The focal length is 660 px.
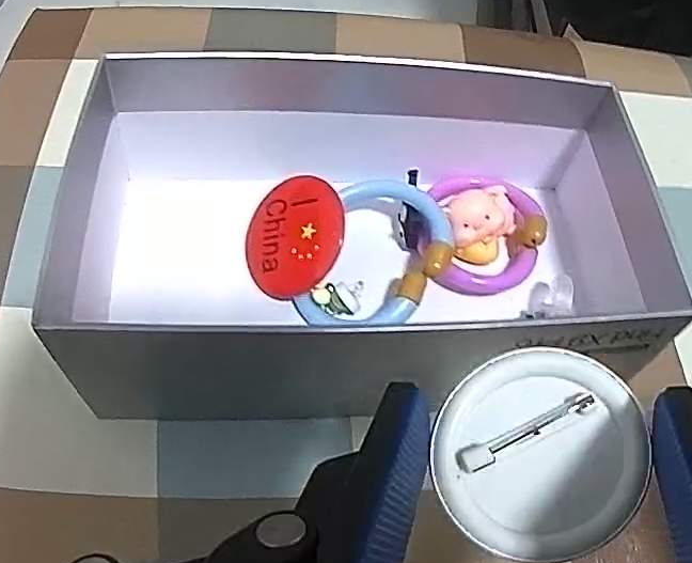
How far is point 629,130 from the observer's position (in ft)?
0.663

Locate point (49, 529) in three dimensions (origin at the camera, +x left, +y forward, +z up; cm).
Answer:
(9.7, 18.1, -7.5)

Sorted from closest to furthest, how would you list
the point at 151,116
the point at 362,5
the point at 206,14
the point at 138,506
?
1. the point at 138,506
2. the point at 151,116
3. the point at 206,14
4. the point at 362,5

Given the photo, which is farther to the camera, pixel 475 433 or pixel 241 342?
pixel 241 342

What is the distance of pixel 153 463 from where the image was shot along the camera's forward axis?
196 millimetres

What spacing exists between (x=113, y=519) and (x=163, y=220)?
0.107 m

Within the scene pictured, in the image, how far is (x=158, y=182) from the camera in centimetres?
24.6

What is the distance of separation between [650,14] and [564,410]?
47.1cm

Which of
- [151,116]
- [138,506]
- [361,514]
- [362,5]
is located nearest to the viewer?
[361,514]

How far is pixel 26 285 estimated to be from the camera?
22.0cm

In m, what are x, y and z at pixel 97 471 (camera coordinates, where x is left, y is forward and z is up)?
(0.081, 0.192, -0.058)

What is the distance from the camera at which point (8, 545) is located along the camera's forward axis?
0.577 feet

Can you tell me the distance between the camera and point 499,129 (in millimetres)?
233

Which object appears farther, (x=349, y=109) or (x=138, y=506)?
(x=349, y=109)

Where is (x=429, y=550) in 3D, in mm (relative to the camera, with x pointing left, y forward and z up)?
(-22, 188, -82)

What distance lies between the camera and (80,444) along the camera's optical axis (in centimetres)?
19.5

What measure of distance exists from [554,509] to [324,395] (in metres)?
0.092

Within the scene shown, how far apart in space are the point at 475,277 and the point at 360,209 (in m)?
0.052

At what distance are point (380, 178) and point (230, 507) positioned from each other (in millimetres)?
122

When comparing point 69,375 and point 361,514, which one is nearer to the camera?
point 361,514

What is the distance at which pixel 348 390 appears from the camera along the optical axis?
189 mm

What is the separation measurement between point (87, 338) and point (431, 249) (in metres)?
0.117

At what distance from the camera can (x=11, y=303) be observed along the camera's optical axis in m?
0.216
